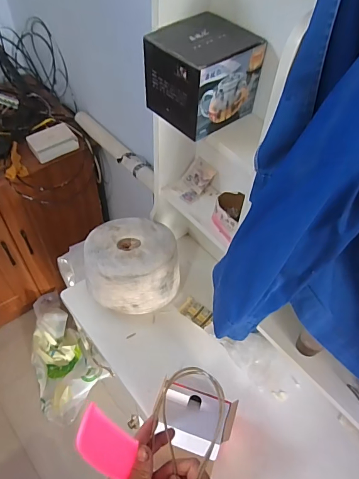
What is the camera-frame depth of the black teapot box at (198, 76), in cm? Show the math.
Opposite edges: (202, 12), (202, 139)
Real size across the line of sight ≈ 19.7 cm
Apparent size = 139 - 12 = 127 px
Focal length ≈ 370 px
Depth = focal length · real size / apparent size = 370 · 19.7 / 127 = 57.4 cm
